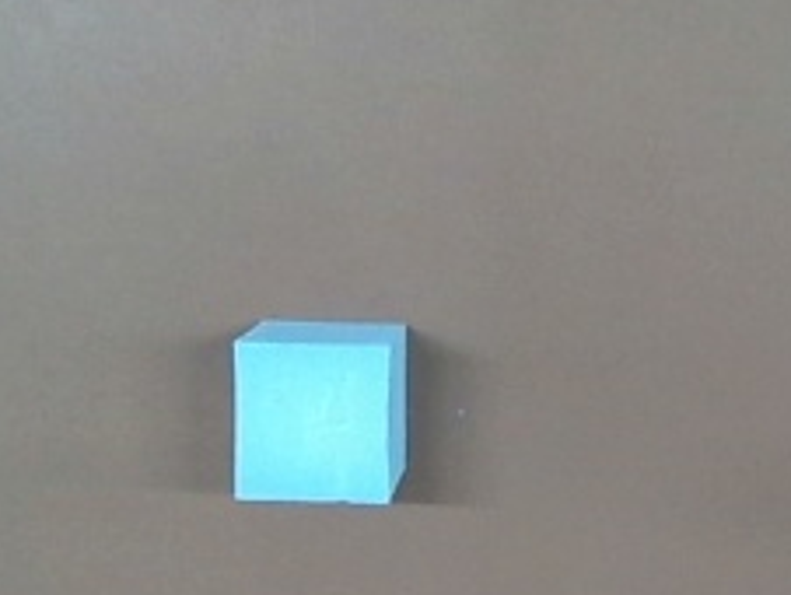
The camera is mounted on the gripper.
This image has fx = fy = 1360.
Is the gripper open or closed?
I can't tell, because no part of the gripper is visible in the photo.
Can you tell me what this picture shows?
A light blue cube sits on a plain, grayish-brown surface, casting soft shadows to its sides.
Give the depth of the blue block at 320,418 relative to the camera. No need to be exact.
roughly 494 mm
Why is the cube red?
It isn't red; it's light blue.
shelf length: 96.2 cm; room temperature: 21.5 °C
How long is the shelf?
The shelf is given as 96.2 cm long.
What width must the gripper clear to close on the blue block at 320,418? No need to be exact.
roughly 65 mm
